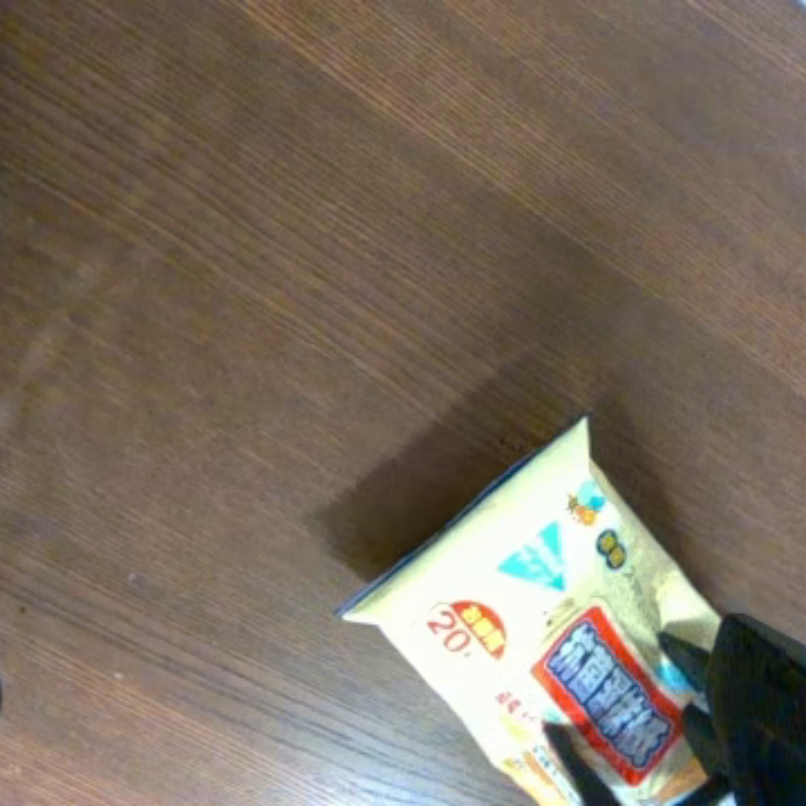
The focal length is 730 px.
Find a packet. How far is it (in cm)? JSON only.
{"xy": [527, 605], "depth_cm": 32.1}
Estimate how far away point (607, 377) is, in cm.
34.5
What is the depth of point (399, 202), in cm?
32.7
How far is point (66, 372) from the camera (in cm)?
31.7
